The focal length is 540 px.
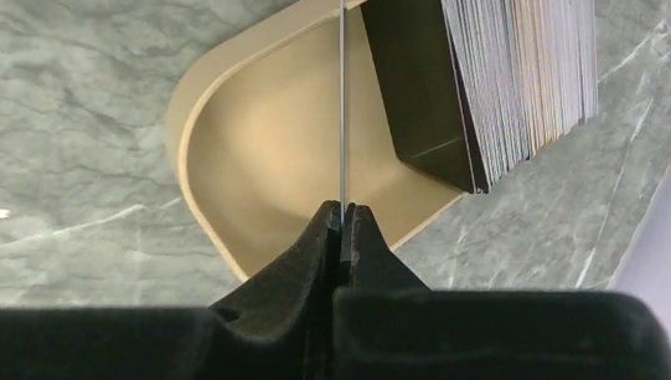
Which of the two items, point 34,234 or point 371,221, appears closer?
point 371,221

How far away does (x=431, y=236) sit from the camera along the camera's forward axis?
297 mm

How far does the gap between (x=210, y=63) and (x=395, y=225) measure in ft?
0.347

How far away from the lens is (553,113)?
22.0cm

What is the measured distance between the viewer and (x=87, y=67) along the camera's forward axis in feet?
0.626

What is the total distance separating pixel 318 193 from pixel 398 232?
4.2 cm

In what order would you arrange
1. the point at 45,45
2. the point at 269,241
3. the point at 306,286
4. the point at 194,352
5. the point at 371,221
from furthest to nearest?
the point at 269,241, the point at 45,45, the point at 371,221, the point at 306,286, the point at 194,352

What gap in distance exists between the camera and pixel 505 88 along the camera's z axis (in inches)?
8.02

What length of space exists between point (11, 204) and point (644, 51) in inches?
13.68

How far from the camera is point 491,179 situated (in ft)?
0.710

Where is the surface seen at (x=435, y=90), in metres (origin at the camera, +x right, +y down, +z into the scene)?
(0.040, -0.039, 0.207)

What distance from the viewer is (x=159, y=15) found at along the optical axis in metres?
0.194

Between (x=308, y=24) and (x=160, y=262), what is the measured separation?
0.118 meters

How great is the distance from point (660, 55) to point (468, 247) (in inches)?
7.16

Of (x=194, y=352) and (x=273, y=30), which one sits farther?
(x=273, y=30)

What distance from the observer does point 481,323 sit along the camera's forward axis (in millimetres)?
33

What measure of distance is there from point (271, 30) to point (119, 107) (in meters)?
0.063

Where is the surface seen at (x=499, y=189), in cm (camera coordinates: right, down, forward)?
(9.5, 0.0, 30.8)

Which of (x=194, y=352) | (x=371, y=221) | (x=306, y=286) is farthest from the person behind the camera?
(x=371, y=221)

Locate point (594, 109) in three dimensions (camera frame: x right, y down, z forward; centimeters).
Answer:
(11.6, -3.6, 23.1)

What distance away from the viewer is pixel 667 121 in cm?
36.2

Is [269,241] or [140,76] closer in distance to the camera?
[140,76]

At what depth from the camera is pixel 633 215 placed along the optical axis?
38.2cm
